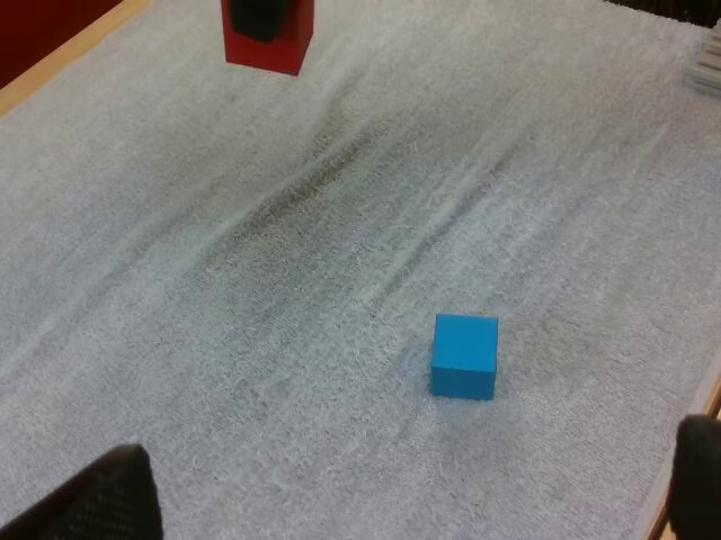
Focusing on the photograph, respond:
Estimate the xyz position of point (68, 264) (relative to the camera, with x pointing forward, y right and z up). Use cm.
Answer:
(55.9, -24.8, 1.4)

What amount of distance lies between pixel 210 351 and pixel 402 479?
169 millimetres

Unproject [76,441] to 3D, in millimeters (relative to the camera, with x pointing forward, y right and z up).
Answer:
(467, -202, -108)

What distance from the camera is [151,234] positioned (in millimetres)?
566

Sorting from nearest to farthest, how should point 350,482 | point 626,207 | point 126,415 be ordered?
point 350,482 → point 126,415 → point 626,207

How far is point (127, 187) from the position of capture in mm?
602

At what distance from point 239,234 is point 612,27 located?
39.3 cm

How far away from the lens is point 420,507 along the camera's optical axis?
411 millimetres

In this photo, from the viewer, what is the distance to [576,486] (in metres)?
0.405

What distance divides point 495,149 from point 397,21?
20.4 centimetres

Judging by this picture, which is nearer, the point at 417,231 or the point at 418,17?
the point at 417,231

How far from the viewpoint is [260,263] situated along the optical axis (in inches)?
21.00

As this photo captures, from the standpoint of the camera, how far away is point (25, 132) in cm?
66.3

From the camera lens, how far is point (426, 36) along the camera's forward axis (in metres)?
0.668

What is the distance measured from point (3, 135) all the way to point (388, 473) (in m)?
0.507

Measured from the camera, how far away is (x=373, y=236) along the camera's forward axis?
1.753 ft

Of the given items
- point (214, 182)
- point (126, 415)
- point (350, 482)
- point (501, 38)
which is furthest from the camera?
point (501, 38)

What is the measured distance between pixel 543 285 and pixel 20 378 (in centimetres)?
38.3

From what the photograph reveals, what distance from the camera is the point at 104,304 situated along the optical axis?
0.531 m

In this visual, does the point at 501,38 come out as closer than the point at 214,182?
No

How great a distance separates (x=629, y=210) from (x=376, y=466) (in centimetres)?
26.7

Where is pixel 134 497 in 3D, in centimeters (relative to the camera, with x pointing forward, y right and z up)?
(8.9, -3.1, -2.8)

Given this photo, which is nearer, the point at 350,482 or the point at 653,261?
the point at 350,482
